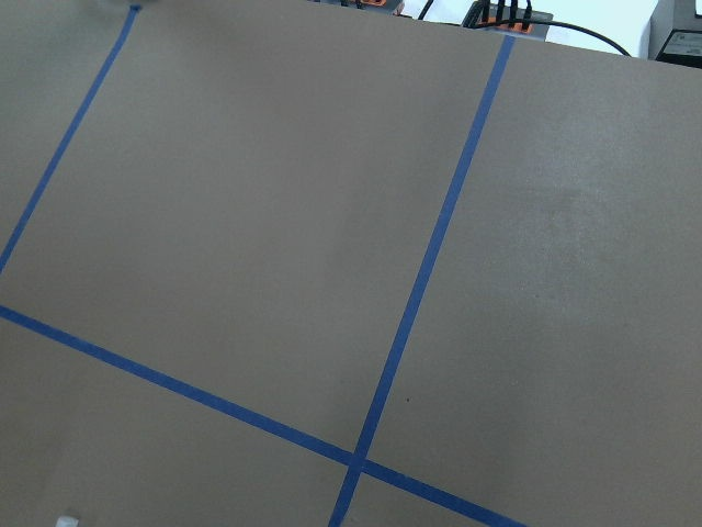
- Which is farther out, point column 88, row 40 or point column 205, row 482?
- Point column 88, row 40
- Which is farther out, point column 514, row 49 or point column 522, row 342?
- Point column 514, row 49
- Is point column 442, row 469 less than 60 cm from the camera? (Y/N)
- Y
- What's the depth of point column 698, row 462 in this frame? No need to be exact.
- About 35 cm
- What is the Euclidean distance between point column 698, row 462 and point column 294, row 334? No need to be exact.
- About 31 cm
